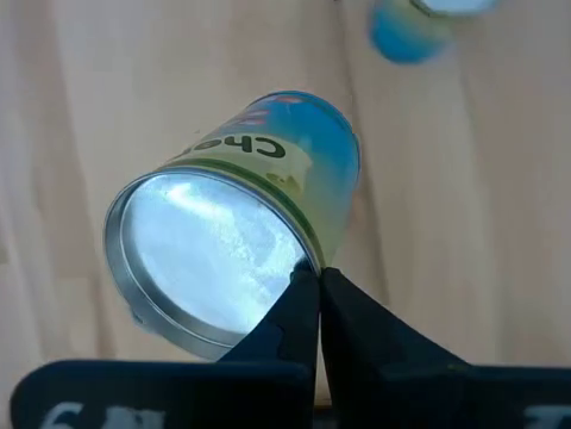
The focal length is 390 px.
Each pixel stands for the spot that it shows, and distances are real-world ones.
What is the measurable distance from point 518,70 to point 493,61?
2.3cm

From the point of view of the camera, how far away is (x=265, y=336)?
66 millimetres

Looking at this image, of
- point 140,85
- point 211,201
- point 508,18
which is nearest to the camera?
point 211,201

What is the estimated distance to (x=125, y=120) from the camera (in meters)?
0.38

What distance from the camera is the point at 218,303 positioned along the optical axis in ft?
0.42

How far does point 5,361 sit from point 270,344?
0.47 meters

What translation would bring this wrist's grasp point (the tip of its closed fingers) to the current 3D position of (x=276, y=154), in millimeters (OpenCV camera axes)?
(-11, -38, 5)

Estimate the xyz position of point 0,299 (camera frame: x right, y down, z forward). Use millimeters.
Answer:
(-297, 89, 392)

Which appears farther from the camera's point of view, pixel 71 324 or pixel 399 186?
pixel 71 324

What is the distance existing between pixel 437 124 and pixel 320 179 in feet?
0.81

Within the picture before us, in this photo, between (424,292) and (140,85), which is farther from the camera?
(140,85)

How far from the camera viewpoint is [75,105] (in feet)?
1.23

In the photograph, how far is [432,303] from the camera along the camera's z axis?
34.2 centimetres

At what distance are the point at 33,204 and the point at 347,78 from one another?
0.34 m

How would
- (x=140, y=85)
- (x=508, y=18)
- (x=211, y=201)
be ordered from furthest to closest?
(x=140, y=85)
(x=508, y=18)
(x=211, y=201)

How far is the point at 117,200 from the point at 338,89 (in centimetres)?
29.8

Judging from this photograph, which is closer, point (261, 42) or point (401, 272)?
point (401, 272)

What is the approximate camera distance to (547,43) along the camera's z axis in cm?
32.2

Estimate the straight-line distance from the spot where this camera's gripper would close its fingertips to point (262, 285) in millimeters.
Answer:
19

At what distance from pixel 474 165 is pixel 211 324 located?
28.6cm

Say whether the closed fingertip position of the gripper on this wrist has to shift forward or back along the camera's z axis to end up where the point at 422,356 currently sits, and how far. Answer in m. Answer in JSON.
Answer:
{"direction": "back", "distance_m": 0.049}

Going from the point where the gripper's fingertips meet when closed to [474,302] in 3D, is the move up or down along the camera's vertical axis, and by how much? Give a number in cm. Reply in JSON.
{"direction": "down", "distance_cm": 5.7}

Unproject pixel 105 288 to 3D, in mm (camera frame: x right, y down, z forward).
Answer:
(-185, 76, 389)

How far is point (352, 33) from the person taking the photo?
326 millimetres

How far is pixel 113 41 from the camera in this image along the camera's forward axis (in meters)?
0.37

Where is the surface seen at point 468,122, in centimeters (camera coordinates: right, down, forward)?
(15.5, -7.8, 32.9)

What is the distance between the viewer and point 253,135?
120 mm
